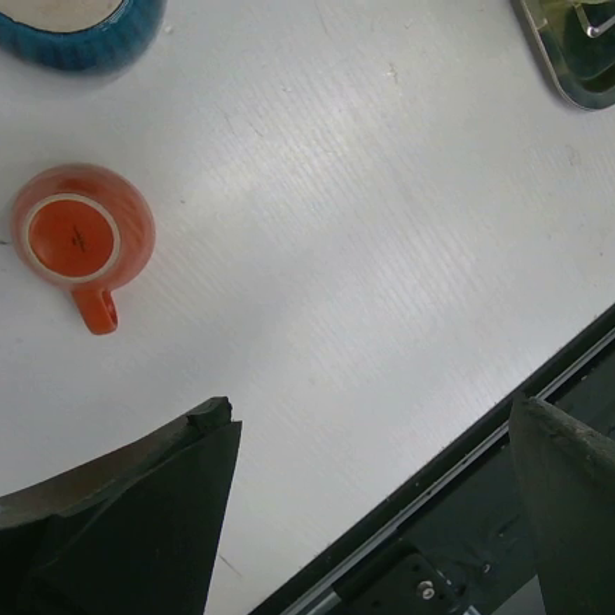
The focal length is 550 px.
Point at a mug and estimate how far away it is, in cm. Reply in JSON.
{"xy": [83, 224], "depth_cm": 23.4}
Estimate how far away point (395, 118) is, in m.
0.321
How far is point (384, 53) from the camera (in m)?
0.309
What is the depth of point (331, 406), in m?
0.356
